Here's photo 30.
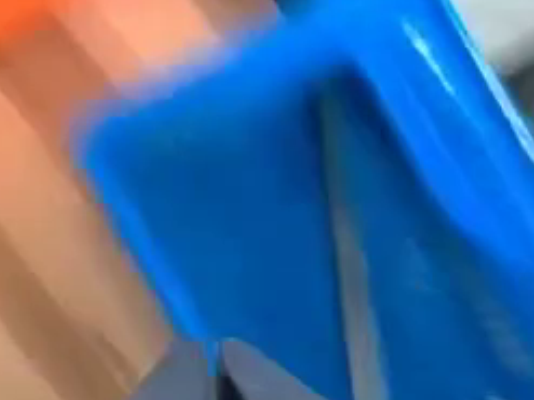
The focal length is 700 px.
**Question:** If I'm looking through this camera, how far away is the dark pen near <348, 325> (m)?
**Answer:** 0.237

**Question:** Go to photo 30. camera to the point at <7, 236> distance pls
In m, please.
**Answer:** 0.206

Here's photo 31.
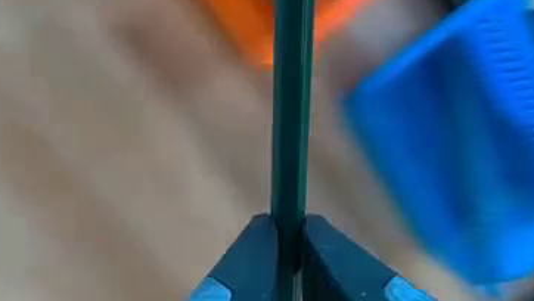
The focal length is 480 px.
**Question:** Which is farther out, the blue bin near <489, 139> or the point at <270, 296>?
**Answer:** blue bin near <489, 139>

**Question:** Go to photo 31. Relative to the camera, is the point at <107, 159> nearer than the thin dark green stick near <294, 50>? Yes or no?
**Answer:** No.

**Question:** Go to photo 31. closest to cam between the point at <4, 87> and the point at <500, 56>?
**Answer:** point at <4, 87>

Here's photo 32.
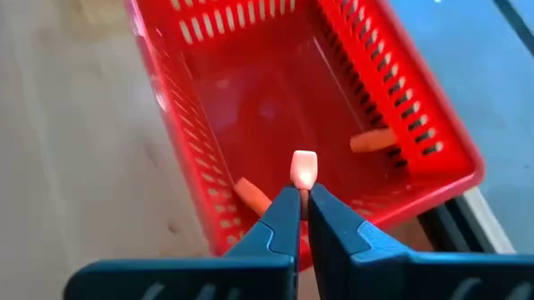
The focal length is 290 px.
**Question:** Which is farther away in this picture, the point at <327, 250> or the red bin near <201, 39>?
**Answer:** red bin near <201, 39>

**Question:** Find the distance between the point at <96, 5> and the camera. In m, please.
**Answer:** 0.197

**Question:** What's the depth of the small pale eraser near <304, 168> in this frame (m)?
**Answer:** 0.105

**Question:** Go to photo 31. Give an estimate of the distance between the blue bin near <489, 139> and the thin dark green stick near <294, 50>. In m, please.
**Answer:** 0.288

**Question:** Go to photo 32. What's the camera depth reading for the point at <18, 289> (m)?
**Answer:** 0.152

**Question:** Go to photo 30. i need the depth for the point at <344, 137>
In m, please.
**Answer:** 0.244

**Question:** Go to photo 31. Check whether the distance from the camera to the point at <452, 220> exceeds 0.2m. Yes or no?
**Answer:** Yes.

